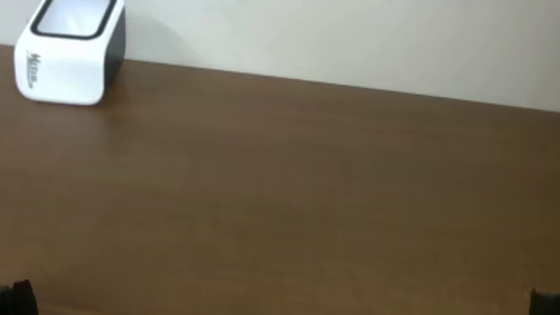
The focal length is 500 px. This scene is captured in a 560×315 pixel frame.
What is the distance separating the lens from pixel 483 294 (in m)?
0.35

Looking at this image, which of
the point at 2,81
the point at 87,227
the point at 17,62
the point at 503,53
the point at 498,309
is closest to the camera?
the point at 498,309

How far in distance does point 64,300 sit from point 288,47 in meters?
0.40

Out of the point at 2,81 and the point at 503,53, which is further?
the point at 503,53

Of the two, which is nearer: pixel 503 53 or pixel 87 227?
pixel 87 227

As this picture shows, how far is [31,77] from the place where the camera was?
1.621 feet

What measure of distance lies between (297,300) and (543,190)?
280mm

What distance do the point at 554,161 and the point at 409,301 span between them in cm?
28.4

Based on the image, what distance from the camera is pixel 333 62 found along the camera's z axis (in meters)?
0.61

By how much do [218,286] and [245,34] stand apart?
1.186 feet

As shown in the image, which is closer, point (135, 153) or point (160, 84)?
point (135, 153)

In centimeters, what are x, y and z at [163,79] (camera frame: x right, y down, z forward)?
(-13.8, -9.3, 58.9)

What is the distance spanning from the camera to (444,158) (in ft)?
1.64

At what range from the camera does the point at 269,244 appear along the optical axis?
1.201 ft

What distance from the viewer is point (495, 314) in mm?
332

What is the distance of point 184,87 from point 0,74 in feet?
0.69

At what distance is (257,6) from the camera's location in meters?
0.58

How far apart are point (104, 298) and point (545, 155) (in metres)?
0.45

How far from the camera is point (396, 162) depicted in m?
0.48

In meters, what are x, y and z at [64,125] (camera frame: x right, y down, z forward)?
(-0.207, -0.031, 0.476)

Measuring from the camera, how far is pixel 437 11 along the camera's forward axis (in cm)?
57.2

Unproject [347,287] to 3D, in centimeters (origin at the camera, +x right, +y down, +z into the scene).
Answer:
(4.5, 8.6, 33.7)

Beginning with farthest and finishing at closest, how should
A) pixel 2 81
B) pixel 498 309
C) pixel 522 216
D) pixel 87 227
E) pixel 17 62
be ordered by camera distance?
pixel 2 81 → pixel 17 62 → pixel 522 216 → pixel 87 227 → pixel 498 309
